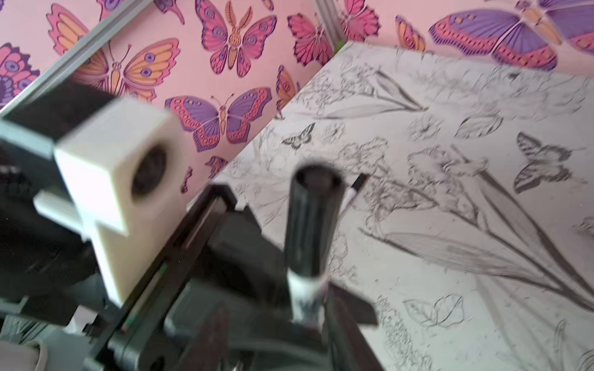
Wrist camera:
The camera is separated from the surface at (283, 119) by 0.709 meters.
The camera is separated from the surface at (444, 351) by 0.340 meters.
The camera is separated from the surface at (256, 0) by 0.642 meters.
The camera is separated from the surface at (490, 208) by 0.392 meters.
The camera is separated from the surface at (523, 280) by 0.341 meters.
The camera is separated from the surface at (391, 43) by 0.679 meters.
